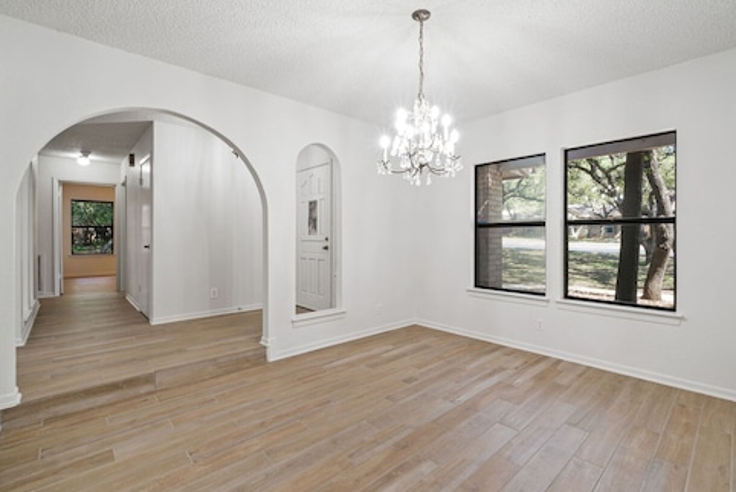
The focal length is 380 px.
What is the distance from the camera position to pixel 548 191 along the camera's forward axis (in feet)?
12.4

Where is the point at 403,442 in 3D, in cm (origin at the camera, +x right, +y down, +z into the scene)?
(23, 118, 229)

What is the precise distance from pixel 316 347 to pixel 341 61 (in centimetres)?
285

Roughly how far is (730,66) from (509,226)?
2297 mm

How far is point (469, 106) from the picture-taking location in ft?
13.2

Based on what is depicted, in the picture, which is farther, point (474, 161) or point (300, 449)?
point (474, 161)

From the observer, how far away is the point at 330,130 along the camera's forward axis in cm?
430

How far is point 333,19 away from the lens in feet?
8.14

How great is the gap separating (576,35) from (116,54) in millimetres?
3449

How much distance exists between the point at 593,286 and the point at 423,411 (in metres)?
2.18

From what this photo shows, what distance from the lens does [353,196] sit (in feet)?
14.9

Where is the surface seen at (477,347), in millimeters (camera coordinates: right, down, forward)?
(1226, 1113, 4103)

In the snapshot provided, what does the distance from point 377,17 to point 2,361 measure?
3.32m

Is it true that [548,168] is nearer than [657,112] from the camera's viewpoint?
No

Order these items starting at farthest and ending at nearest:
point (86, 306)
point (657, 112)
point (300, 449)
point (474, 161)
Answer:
1. point (86, 306)
2. point (474, 161)
3. point (657, 112)
4. point (300, 449)

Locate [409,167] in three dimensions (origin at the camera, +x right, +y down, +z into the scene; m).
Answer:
(0.32, -0.59, 2.75)

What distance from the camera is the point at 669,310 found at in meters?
3.02

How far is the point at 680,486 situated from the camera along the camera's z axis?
1797 mm

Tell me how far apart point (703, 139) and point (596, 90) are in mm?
1008

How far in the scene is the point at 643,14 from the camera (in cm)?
225

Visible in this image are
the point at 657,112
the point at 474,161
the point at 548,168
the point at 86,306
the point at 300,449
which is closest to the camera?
the point at 300,449

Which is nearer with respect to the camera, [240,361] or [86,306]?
[240,361]

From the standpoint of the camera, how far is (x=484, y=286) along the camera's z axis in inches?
177
